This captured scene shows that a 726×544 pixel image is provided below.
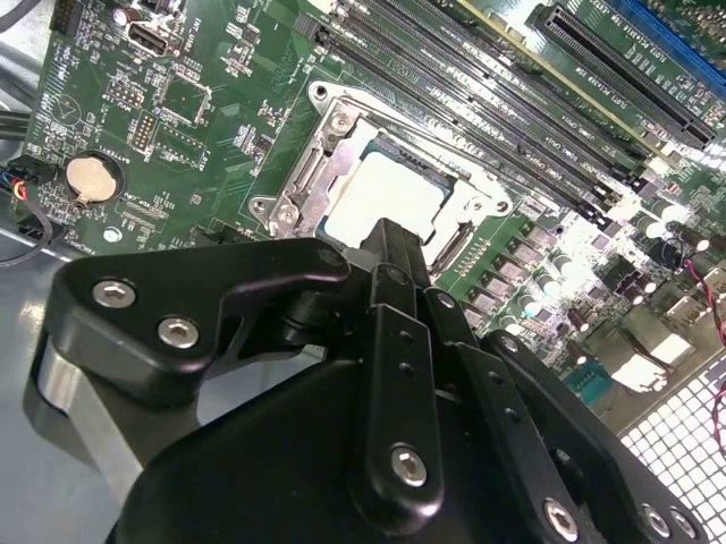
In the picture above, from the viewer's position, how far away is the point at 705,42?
17.1 cm

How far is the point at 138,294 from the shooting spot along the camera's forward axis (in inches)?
2.87

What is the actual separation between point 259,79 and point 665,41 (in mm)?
160

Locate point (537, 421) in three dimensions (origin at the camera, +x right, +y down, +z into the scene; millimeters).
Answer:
(40, 35, 102)

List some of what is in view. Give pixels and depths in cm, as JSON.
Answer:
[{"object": "cpu", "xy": [380, 190], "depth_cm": 19.3}]

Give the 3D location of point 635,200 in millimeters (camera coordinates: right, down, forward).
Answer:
(117, -30, 190)

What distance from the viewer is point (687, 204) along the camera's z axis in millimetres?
210

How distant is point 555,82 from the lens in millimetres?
180

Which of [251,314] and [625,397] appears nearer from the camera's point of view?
[251,314]

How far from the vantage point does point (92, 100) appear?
18.0 cm

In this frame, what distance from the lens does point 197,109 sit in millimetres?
183

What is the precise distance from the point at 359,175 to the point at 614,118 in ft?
0.362

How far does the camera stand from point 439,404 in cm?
9.0

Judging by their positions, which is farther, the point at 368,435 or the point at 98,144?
the point at 98,144

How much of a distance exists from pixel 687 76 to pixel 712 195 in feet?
0.197

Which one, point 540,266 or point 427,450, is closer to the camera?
point 427,450

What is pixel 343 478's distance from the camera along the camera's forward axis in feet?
0.210

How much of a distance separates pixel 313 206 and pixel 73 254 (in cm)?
11.8
